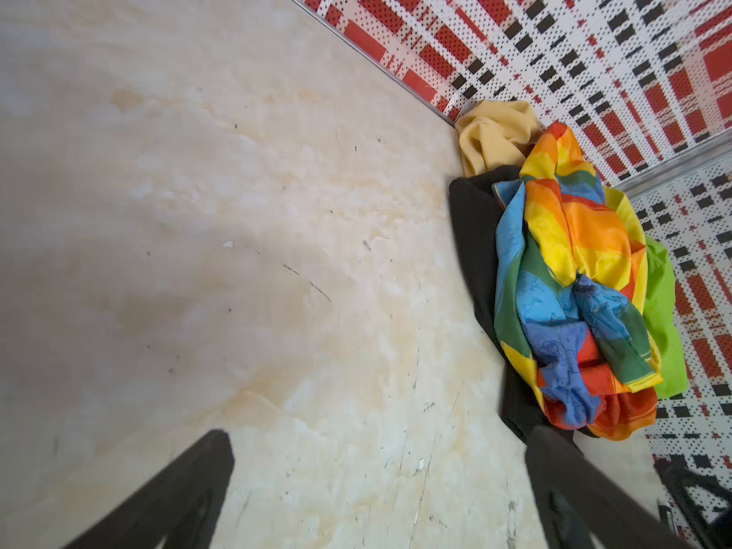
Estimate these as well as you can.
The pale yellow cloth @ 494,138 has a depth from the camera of 48 cm.
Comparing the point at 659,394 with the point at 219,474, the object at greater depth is the point at 659,394.
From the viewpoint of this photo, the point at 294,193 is 27 cm away.
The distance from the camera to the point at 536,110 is 57 cm.
